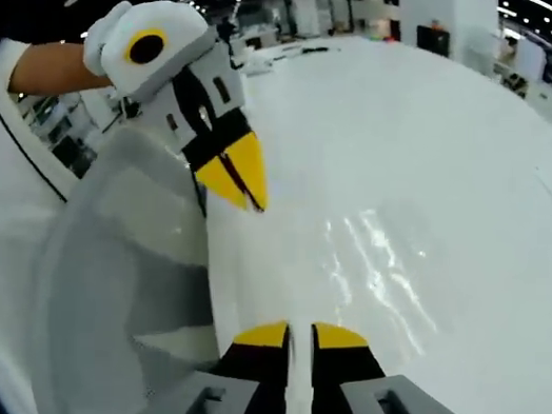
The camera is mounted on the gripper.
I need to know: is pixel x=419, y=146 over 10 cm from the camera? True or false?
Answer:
true
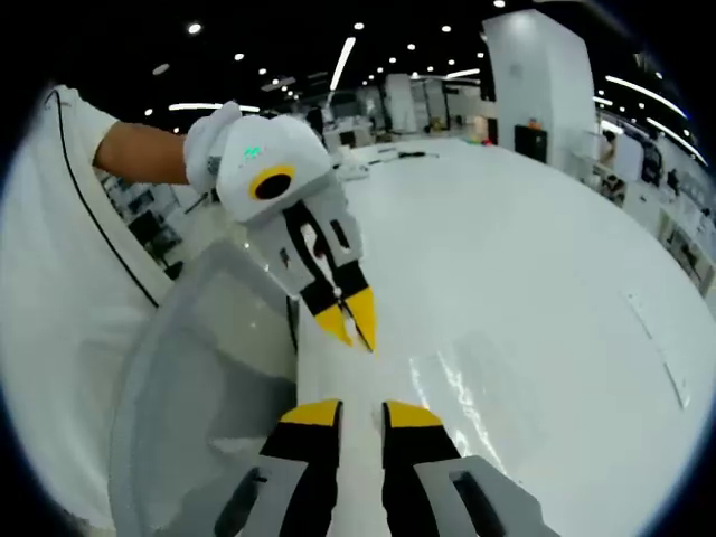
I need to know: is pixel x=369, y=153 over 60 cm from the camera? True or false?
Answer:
true
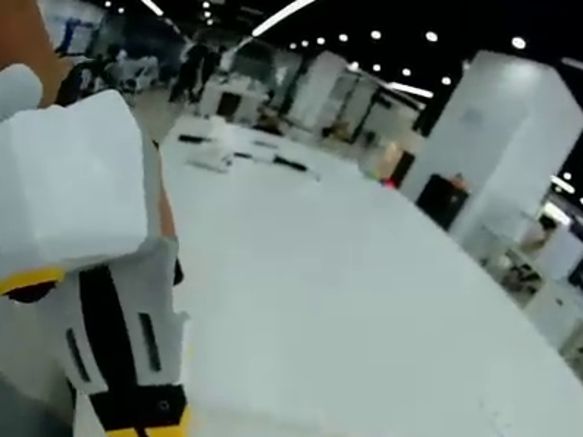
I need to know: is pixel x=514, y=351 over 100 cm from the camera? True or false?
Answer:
false
